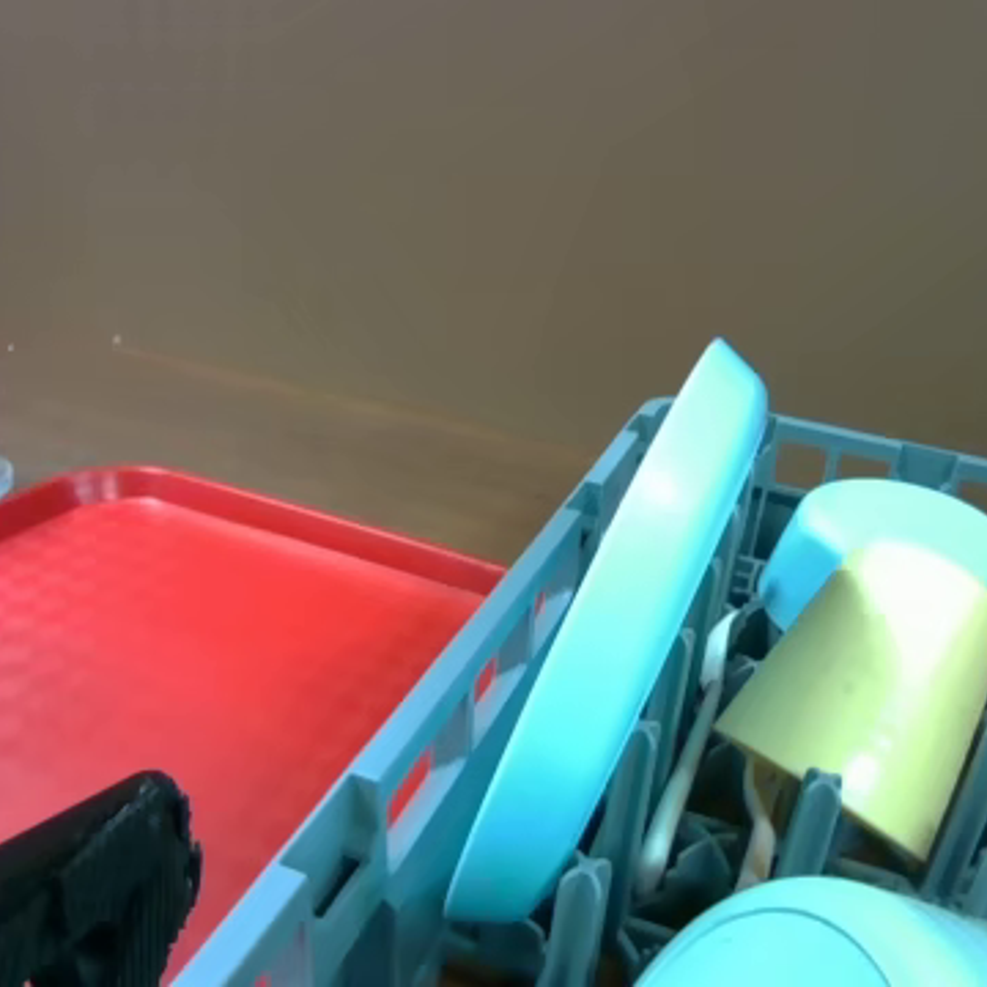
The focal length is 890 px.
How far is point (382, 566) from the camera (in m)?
0.48
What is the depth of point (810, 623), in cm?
28.7
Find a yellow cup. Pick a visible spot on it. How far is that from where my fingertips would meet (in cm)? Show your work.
Where the fingertips would meet: pixel (612, 818), depth ≈ 9.5 cm
Yellow cup: pixel (862, 697), depth ≈ 26.1 cm
Forward = object depth − fingertip depth = 26.1 − 9.5 = 16.6 cm
Right of the fingertips ≈ 7.3 cm
Down from the fingertips ≈ 2.6 cm
Distance = √(forward² + right² + down²) = √(16.6² + 7.3² + 2.6²) = 18.3 cm
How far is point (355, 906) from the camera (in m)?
0.21
